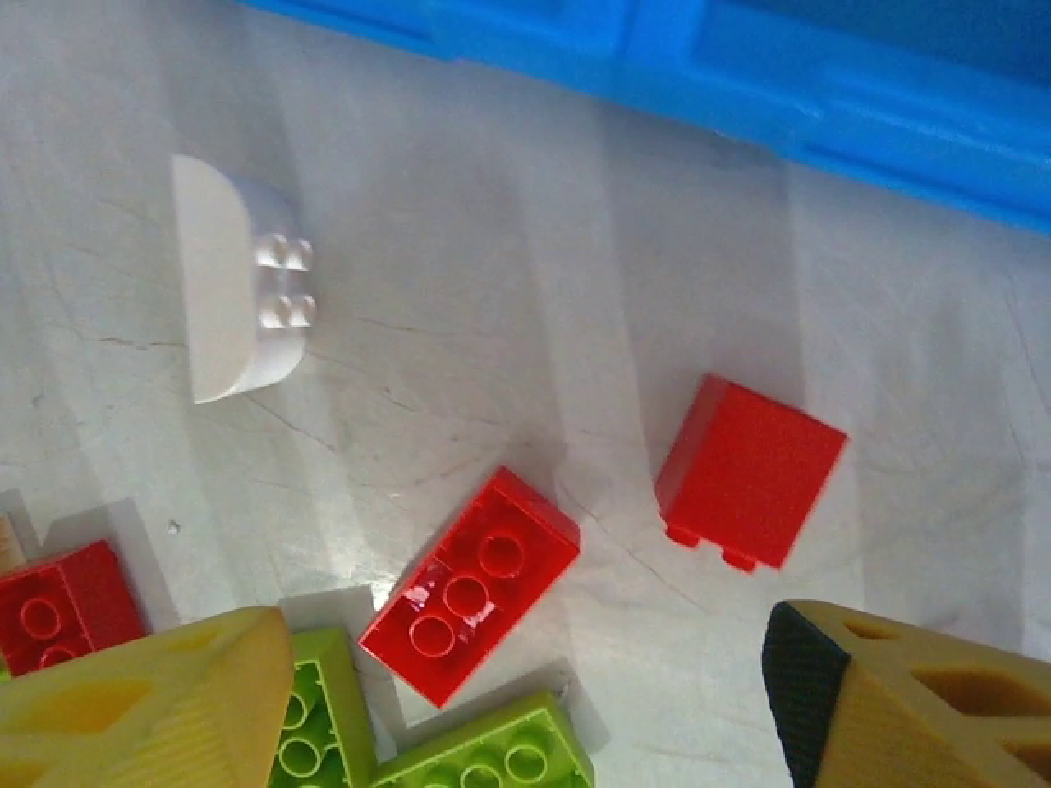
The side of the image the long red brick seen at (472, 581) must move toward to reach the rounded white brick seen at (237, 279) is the left.
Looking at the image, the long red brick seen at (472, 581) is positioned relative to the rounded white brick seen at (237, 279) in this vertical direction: down.
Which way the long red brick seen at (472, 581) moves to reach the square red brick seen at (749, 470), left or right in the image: right.
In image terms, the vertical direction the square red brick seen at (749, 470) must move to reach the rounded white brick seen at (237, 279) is up.
